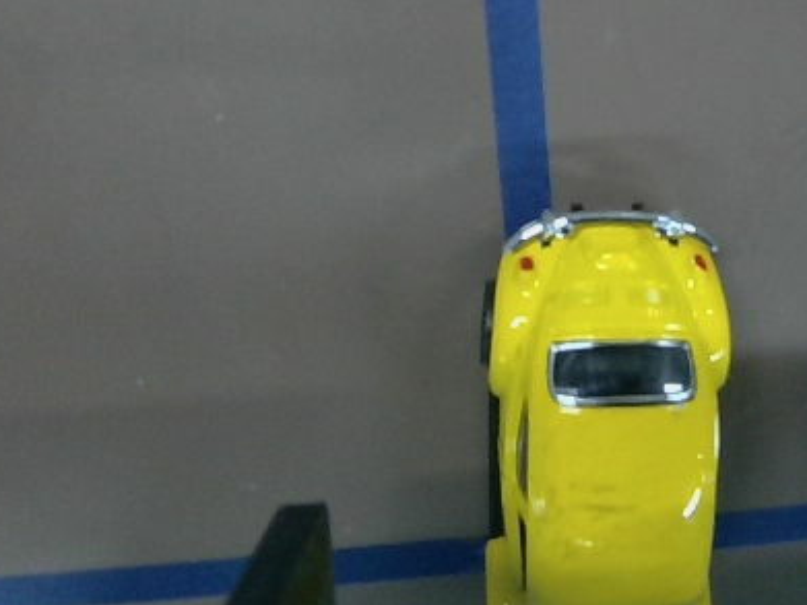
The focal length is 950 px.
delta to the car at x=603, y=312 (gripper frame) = 0.0 inches left; 1.3 inches up; 0.5 inches forward
